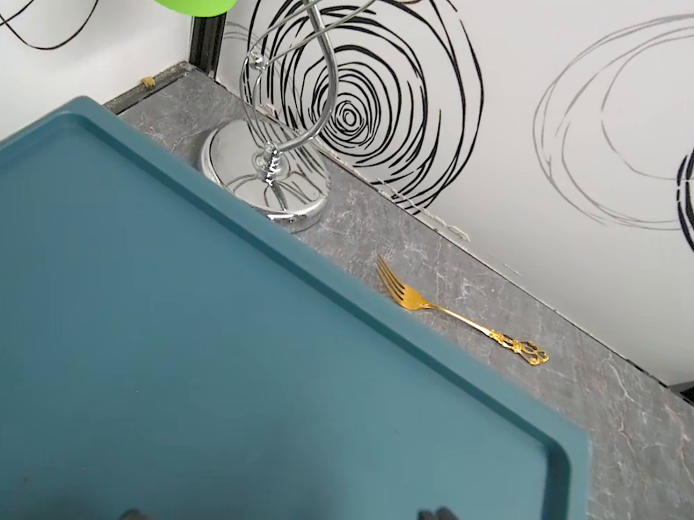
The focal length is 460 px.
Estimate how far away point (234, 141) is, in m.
0.504
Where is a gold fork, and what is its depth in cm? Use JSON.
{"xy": [537, 356], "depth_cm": 47.3}
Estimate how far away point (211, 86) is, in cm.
57.4
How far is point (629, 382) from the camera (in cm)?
49.0
